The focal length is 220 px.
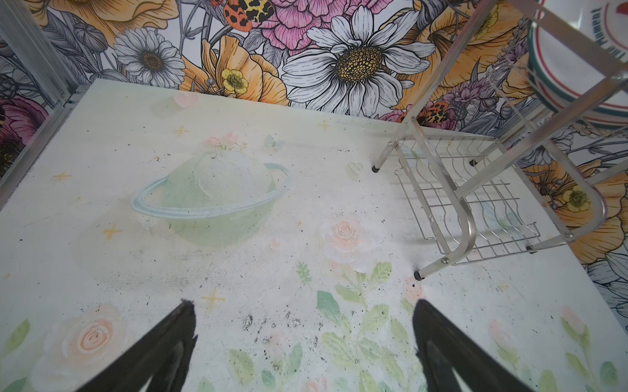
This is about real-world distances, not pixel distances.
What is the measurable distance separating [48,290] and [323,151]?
1.595ft

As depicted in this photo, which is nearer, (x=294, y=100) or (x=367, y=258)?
(x=367, y=258)

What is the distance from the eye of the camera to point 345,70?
1.684 ft

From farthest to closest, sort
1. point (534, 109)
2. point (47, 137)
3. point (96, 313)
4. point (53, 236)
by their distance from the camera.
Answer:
1. point (534, 109)
2. point (47, 137)
3. point (53, 236)
4. point (96, 313)

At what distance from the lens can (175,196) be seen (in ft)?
1.236

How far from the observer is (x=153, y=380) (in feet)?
0.240

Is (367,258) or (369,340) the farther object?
(367,258)

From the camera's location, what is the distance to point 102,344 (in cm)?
26.8

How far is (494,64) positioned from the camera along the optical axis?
54.7 centimetres

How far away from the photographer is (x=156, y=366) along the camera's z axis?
6.9cm

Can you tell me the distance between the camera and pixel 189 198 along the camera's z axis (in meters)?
0.381

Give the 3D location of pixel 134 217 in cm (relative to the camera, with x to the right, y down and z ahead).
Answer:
(-28.7, 3.2, 34.5)

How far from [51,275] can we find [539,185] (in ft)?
3.570

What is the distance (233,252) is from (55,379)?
0.225m

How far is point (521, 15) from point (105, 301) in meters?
0.868

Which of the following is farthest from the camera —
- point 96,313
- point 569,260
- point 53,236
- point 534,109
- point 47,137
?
point 534,109

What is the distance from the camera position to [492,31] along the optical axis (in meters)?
0.480

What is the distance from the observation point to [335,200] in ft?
1.502

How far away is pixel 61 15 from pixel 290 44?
412mm

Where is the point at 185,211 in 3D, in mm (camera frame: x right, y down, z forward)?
(-219, 25, 367)

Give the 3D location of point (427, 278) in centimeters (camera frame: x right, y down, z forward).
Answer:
(20.7, 14.1, 42.2)

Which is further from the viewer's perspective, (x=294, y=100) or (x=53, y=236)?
(x=294, y=100)

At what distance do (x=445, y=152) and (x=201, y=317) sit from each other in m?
0.668
